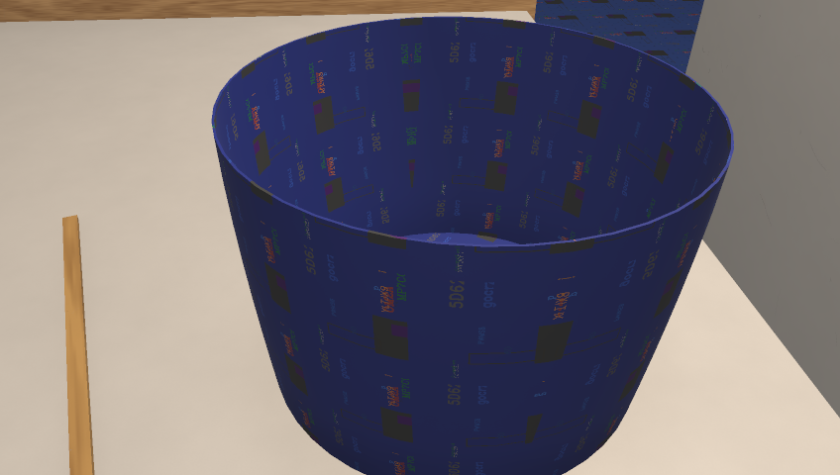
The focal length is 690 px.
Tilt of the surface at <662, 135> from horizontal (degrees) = 87
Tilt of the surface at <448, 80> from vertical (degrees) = 3
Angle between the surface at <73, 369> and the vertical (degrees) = 90
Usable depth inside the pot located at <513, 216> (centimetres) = 14.9
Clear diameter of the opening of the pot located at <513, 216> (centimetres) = 22.5
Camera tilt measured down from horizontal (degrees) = 36
